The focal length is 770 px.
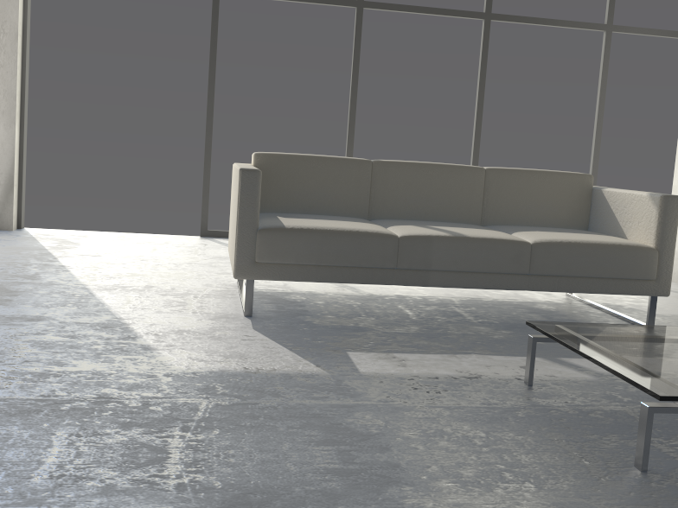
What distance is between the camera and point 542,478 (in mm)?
1715

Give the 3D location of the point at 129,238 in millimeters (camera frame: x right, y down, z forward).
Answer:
(-1426, -109, 5177)

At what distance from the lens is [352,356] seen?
8.52 feet

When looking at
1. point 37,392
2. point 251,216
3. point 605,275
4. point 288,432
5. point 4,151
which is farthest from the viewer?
point 4,151

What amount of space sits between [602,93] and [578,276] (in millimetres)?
3077

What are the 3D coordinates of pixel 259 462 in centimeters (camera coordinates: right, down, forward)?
(-17, 45, 168)

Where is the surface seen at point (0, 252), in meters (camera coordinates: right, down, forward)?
(-1.87, -0.01, 4.19)

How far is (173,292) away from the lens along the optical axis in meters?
3.44

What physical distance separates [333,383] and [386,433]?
400 mm

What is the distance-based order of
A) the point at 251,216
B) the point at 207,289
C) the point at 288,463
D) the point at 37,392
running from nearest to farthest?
the point at 288,463 < the point at 37,392 < the point at 251,216 < the point at 207,289

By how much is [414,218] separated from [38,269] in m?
1.88

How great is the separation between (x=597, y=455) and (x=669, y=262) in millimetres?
1724

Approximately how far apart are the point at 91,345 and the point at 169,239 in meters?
2.79

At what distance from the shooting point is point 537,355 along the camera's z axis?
2794 millimetres

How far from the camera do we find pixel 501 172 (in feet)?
12.4

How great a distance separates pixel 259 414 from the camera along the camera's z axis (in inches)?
77.7

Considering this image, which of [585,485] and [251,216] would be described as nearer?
[585,485]

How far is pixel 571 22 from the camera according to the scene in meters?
5.73

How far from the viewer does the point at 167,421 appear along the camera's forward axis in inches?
73.9

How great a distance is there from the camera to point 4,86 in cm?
497

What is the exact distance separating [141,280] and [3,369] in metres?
1.52

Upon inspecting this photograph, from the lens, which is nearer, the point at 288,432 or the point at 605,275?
the point at 288,432
